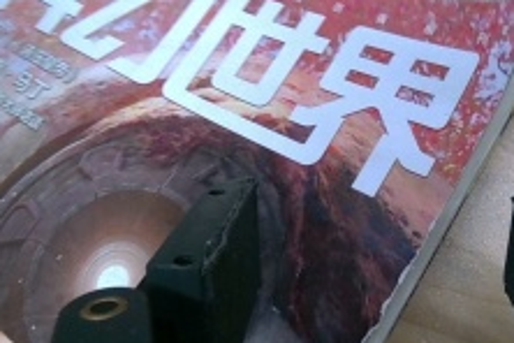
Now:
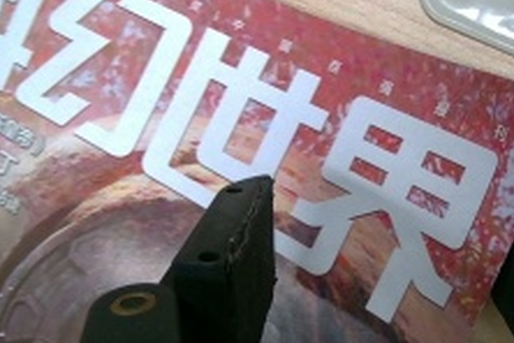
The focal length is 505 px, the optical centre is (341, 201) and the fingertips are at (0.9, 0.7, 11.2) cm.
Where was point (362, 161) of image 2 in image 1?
[357, 72]
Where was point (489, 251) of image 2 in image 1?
[471, 125]
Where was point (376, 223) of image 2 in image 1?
[366, 117]
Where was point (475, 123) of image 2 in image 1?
[459, 36]
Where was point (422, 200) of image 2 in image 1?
[409, 95]
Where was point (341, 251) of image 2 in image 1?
[332, 143]
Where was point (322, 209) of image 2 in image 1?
[318, 112]
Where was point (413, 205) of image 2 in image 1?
[401, 100]
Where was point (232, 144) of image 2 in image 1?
[244, 70]
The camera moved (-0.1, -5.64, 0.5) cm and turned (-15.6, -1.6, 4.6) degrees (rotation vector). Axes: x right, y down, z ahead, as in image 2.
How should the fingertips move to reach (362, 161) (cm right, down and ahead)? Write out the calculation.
Same point in image 1: (357, 72)
Lens distortion: small
Without the rotation = (357, 72) rotated by (15.6, 1.6, -4.6) degrees = (356, -91)
Parallax in y = -91 - 161 = -252 px
Pixels from centre = -91 - 201 = -292 px
Depth = (focal length * move down - pixels from centre * move ahead) / parallax = (505 * (-5.64) - (-292) * 0.5) / (-252) = (-2848.2 - (-146)) / (-252) = -2702.2 / (-252) = 10.7 cm
Right of the camera = (x - centre x) * depth / focal length = (362 - 341) * 10.7 / 505 = 0.4 cm
Down from the camera = (y - centre y) * depth / focal length = (161 - 201) * 10.7 / 505 = -0.8 cm
Offset = (right, down, depth) - fingertips = (0.4, -0.8, 10.7) - (0.9, 0.7, 11.2) = (-0.5, -1.5, -0.5) cm
Would the fingertips close on that exact spot? maybe
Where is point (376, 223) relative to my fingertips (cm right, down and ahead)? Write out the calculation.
Same point in image 1: (366, 117)
Lens distortion: small
Without the rotation = (366, 117) rotated by (15.6, 1.6, -4.6) degrees = (370, -38)
Parallax in y = -38 - 223 = -261 px
Pixels from centre = -38 - 201 = -239 px
Depth = (focal length * move down - pixels from centre * move ahead) / parallax = (505 * (-5.64) - (-239) * 0.5) / (-261) = (-2848.2 - (-119.5)) / (-261) = -2728.7 / (-261) = 10.5 cm
Right of the camera = (x - centre x) * depth / focal length = (376 - 341) * 10.5 / 505 = 0.7 cm
Down from the camera = (y - centre y) * depth / focal length = (223 - 201) * 10.5 / 505 = 0.5 cm
Offset = (right, down, depth) - fingertips = (0.7, 0.5, 10.5) - (0.9, 0.7, 11.2) = (-0.2, -0.2, -0.7) cm
Would the fingertips close on that exact spot? yes
